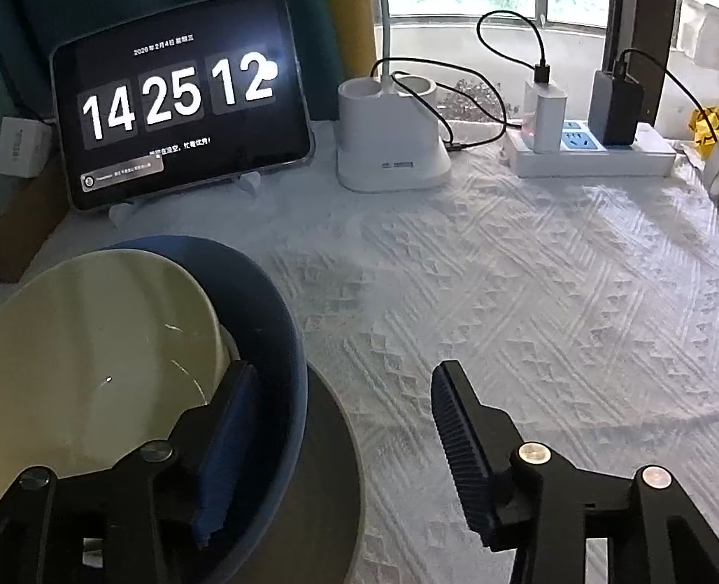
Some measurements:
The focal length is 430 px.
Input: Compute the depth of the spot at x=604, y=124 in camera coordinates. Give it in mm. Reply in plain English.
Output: 339 millimetres from the camera.
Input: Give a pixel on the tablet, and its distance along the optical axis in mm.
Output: x=182, y=101, 346 millimetres
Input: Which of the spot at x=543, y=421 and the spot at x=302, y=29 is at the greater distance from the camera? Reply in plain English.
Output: I think the spot at x=302, y=29.
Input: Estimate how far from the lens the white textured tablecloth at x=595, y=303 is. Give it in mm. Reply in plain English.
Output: I'd say 265 millimetres.
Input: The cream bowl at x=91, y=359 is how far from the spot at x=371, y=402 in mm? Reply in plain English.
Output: About 147 millimetres.
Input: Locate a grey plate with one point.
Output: x=322, y=506
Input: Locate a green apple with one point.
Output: I can't see the green apple here.
